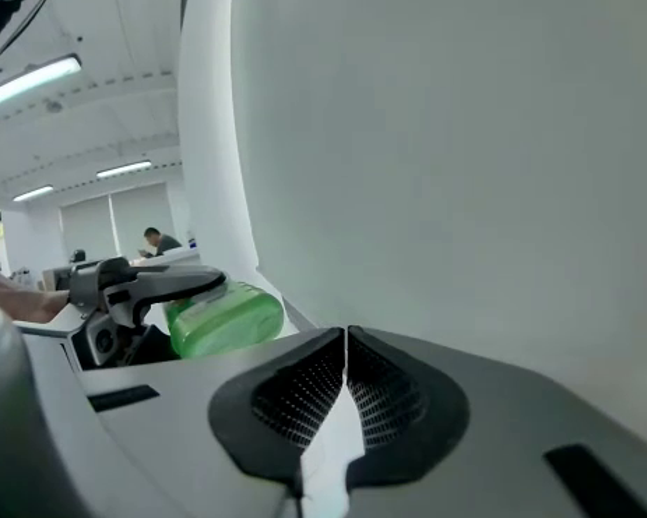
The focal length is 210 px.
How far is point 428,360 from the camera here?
0.239 feet

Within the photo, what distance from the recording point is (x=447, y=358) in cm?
7.3

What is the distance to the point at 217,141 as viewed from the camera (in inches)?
23.89

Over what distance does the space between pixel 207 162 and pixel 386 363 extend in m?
0.759

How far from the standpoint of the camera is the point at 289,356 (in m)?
0.083

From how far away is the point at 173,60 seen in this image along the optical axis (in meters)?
1.525

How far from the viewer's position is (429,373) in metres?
0.066

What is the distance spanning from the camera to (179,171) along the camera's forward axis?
4.129 m

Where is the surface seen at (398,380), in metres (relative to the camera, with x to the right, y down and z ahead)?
(0.026, 0.045, 0.071)

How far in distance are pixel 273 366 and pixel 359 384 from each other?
49 millimetres

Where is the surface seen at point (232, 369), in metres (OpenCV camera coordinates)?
(-0.033, 0.041, 0.073)

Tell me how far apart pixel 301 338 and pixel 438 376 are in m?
0.061

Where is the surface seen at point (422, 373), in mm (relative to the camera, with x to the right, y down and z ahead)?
(33, 41, 66)

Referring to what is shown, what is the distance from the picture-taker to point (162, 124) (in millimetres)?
2789

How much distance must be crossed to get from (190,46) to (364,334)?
3.244 ft

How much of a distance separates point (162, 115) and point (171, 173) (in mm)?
1797

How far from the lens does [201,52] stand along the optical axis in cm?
48.4
